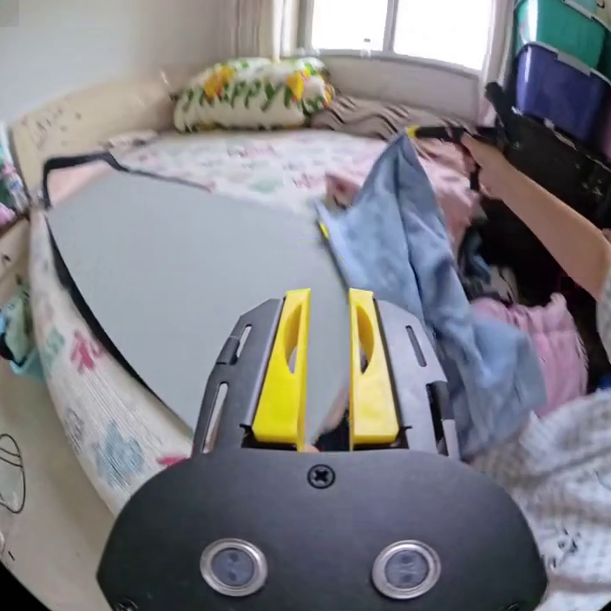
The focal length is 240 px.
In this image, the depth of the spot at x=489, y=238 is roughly 0.91 m.
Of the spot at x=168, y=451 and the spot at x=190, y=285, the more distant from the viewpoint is the spot at x=190, y=285.
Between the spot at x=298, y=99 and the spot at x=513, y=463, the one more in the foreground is the spot at x=513, y=463.
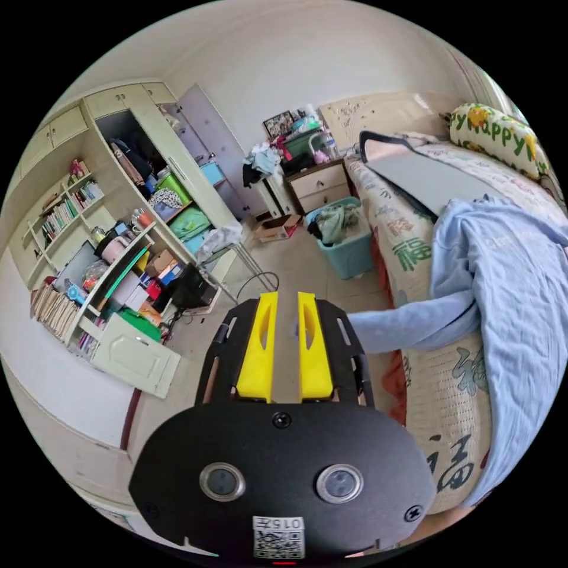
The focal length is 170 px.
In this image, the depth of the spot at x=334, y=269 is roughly 1.20 m.
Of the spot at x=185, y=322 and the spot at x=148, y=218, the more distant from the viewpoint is the spot at x=185, y=322.
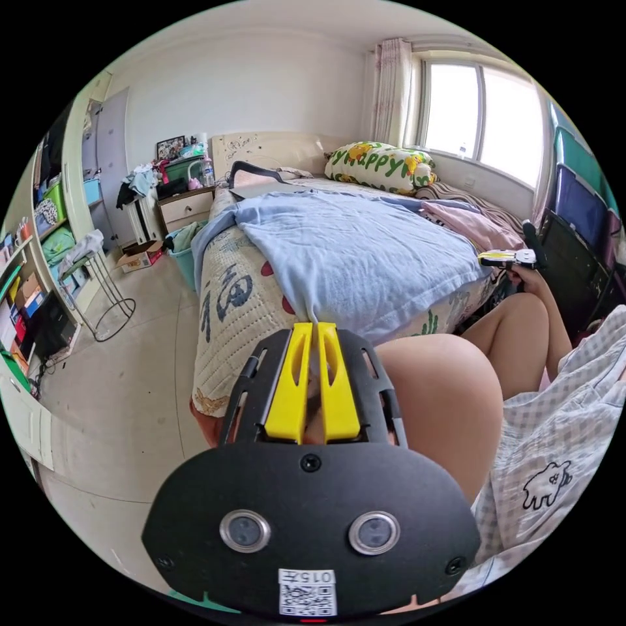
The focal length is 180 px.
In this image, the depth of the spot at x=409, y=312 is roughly 0.23 m.
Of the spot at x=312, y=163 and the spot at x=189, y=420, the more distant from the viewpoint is the spot at x=312, y=163.
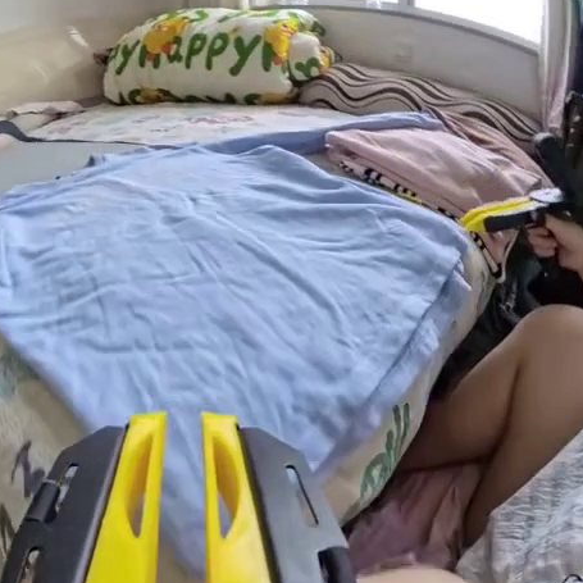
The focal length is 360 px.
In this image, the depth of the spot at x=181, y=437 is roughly 0.22 m.
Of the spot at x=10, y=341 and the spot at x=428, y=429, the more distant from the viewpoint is the spot at x=428, y=429.
